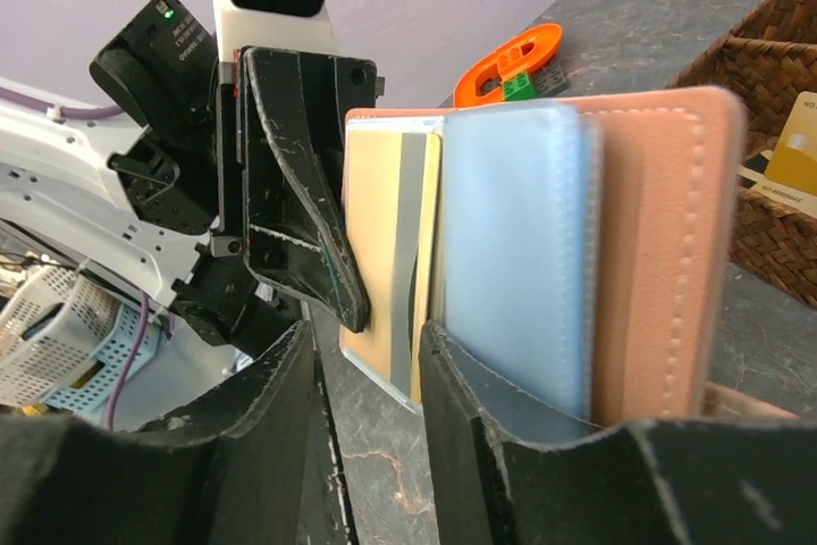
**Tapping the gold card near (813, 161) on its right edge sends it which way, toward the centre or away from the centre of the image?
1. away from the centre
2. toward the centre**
2

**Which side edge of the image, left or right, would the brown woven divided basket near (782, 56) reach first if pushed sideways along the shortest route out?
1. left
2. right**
2

